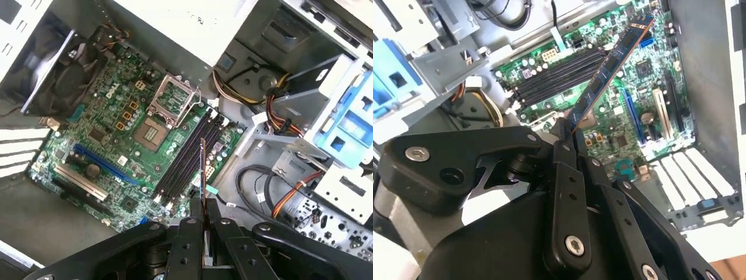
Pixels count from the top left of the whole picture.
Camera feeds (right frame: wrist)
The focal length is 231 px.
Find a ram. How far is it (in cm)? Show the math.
Pixel: (605, 72)
Edge pixels: (570, 121), (647, 15)
Apparent size = sqrt((647 - 570)^2 + (121 - 15)^2) = 131 px
True size: about 8.0 cm
Distance = focal length * true size / apparent size = 231 * 8.0 / 131 = 14.1 cm
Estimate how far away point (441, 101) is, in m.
0.274
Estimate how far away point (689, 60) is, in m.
0.297
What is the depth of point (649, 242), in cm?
9.3
